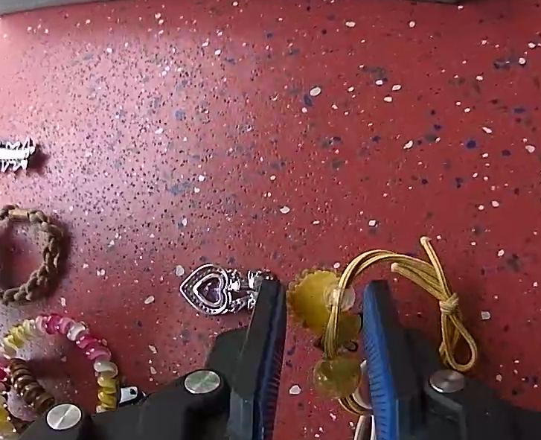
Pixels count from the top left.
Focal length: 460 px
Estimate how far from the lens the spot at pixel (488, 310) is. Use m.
about 0.137 m
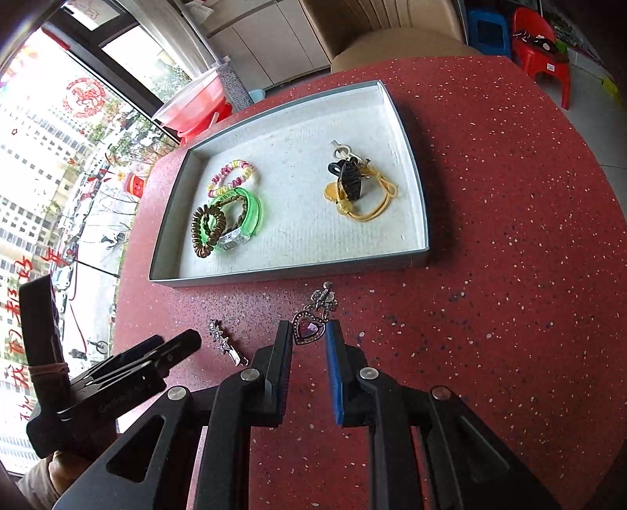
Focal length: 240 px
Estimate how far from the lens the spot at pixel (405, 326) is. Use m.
about 0.164 m
